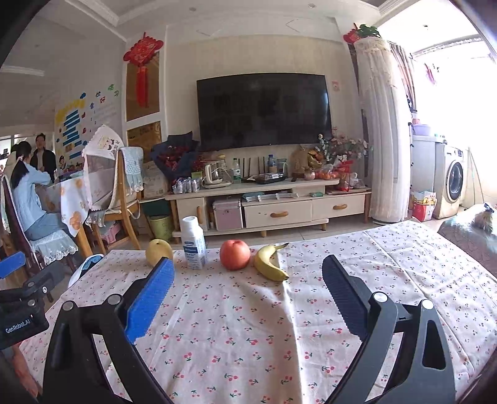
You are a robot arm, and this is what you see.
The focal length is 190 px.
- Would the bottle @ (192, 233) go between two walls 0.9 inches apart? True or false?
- false
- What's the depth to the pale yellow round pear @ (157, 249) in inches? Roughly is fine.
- The depth is 18 inches.
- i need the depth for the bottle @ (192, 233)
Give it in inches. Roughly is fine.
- 18 inches from the camera.
